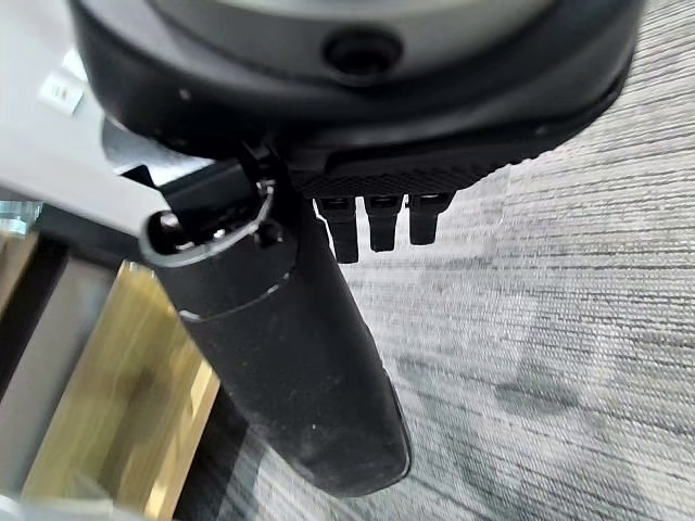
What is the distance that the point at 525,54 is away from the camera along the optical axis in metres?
0.041

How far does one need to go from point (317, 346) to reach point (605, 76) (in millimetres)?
64

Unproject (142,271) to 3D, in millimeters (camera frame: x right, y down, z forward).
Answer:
(-322, 2, 516)

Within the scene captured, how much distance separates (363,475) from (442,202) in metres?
0.094

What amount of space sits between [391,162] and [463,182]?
0.077 feet

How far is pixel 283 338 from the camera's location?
0.213 ft

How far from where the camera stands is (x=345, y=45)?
4.0 cm

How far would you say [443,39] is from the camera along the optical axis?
0.130 ft

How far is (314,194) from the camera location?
0.240 feet

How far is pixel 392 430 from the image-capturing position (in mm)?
96

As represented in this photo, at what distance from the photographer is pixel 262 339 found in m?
0.063

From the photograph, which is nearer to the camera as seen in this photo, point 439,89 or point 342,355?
point 439,89

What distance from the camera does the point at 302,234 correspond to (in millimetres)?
63

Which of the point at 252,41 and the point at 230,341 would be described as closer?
the point at 252,41

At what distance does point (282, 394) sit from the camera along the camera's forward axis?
0.236 feet

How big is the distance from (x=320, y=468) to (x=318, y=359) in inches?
1.52

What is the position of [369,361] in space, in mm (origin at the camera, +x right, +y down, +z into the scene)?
(6, 23, 82)

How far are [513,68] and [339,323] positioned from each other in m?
0.053

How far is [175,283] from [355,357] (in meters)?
0.042

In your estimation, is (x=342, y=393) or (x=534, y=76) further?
(x=342, y=393)

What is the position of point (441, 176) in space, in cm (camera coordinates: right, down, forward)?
(1.9, -1.9, 6.8)
